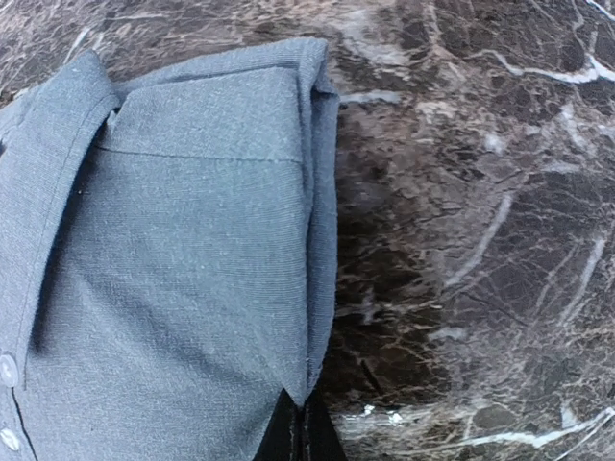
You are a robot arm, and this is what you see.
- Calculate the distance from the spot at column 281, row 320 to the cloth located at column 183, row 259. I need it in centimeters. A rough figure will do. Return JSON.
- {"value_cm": 4}
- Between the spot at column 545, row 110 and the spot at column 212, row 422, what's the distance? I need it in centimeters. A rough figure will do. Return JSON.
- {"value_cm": 18}
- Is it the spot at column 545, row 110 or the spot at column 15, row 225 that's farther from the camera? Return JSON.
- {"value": "spot at column 15, row 225"}
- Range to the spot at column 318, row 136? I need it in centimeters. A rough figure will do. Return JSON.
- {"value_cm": 11}
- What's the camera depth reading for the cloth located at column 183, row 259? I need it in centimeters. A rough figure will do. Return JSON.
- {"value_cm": 11}
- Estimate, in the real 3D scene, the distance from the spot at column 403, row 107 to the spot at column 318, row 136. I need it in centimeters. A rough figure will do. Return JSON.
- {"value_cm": 3}
